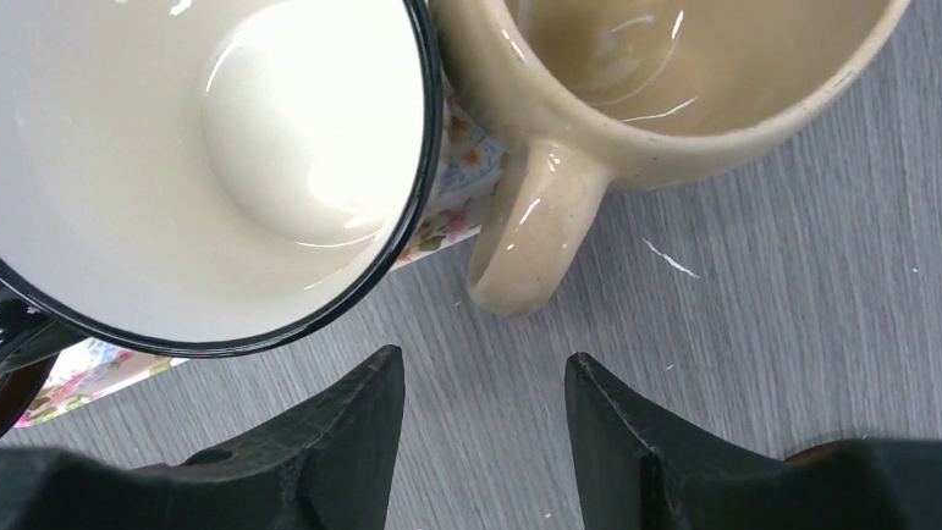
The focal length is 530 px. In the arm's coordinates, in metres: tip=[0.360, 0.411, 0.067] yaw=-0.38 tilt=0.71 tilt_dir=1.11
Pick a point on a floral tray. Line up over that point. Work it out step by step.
Floral tray: pixel (98, 369)
Spot straight below the gripper: (475, 325)
Error right in the image ~ -0.140 m
Error up in the image ~ -0.015 m
Image right, in the arm's axes = (cos(yaw), sin(yaw)) = (cos(-0.38), sin(-0.38)) = (0.929, -0.371)
Image up, in the arm's axes = (-sin(yaw), cos(yaw)) = (0.371, 0.929)
Move = error right * image right + error up * image up = -0.140 * (0.929, -0.371) + (-0.015) * (0.371, 0.929) = (-0.136, 0.038) m
Goal = tip + move = (0.360, 0.411) + (-0.136, 0.038) = (0.224, 0.449) m
Distance to move = sqrt((-0.136)**2 + 0.038**2) = 0.141 m
Already lined up (within 0.02 m)? 0.141 >= 0.02, so no
